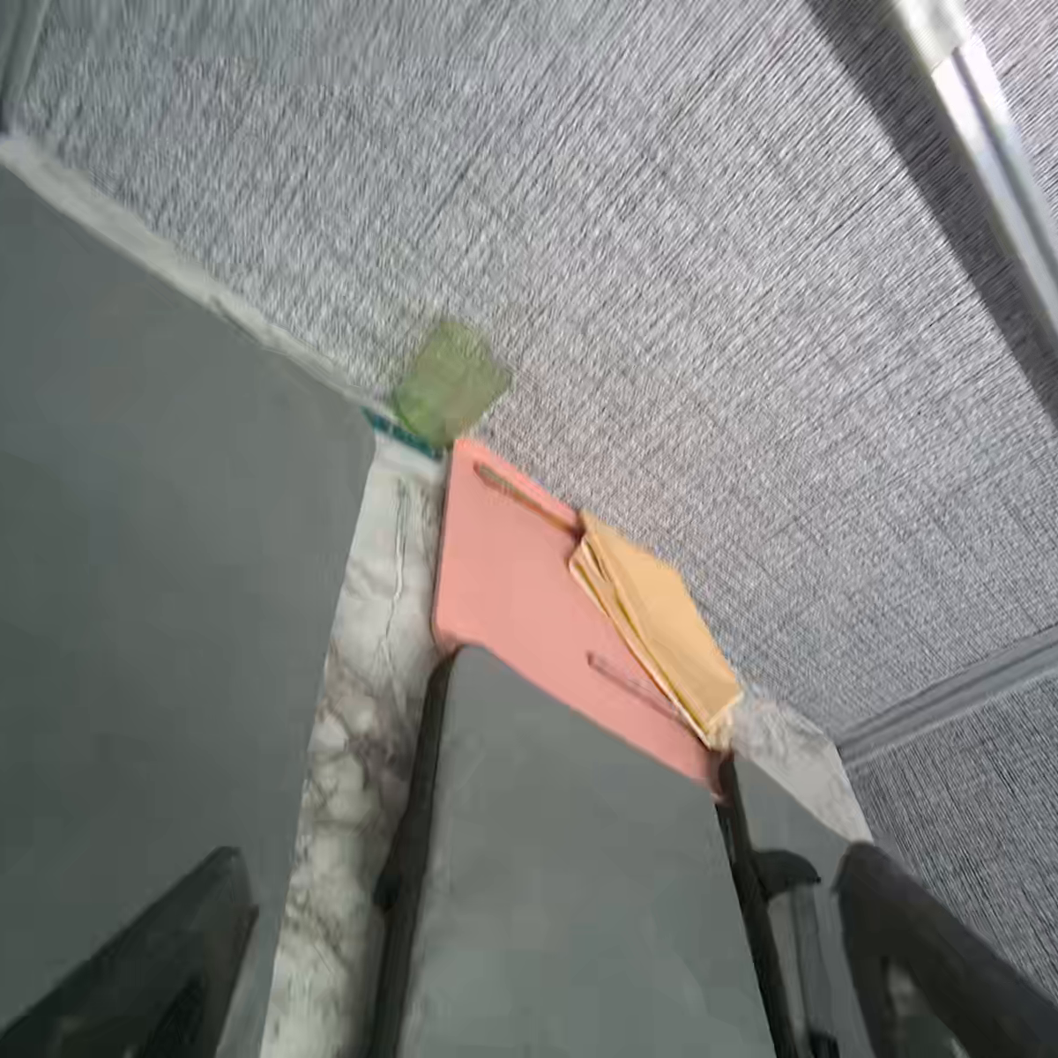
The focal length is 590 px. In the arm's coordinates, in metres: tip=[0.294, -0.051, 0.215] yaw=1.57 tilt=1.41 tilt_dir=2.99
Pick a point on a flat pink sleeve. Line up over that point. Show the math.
Flat pink sleeve: at (510, 586)
Spot straight below the gripper: (139, 1057)
Offset right in the picture ≈ 0.173 m
Offset up in the picture ≈ 0.327 m
Picture right, in the arm's axes = (cos(yaw), sin(yaw)) = (cos(1.57), sin(1.57)) = (0.001, 1.000)
Picture up, in the arm's axes = (-sin(yaw), cos(yaw)) = (-1.000, 0.001)
Move = offset right × picture right + offset up × picture up = 0.173 × (0.001, 1.000) + 0.327 × (-1.000, 0.001) = (-0.327, 0.173) m
New position = tip + move = (0.294, -0.051) + (-0.327, 0.173) = (-0.033, 0.122) m
Length of the move = √((-0.327)² + 0.173²) = 0.370 m
Lined up already (within 0.02 m)? 0.370 ≥ 0.02, so no
